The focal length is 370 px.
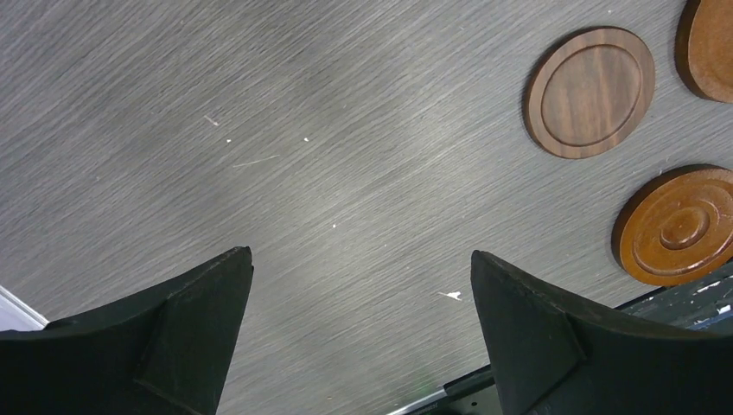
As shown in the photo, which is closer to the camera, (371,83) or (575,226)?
(371,83)

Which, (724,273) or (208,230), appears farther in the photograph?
(724,273)

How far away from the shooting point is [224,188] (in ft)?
0.94

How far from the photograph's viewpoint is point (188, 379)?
97 mm

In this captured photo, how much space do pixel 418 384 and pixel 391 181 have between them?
0.755ft

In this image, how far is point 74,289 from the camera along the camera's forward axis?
0.32 metres

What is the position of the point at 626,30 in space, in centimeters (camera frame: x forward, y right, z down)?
(24.6, 17.4, -12.0)

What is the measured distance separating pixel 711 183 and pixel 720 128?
4.2 centimetres

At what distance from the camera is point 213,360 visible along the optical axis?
11.2 cm

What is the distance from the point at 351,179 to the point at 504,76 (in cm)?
13.1

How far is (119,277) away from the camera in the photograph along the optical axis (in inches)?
12.45

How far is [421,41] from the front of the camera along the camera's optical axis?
0.25 m

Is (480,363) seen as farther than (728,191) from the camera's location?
Yes

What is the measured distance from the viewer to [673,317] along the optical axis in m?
0.36

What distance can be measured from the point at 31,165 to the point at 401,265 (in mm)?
293

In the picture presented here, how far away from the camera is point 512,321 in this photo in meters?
0.11

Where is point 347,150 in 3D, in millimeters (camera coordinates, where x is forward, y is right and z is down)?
(276, -13, -44)
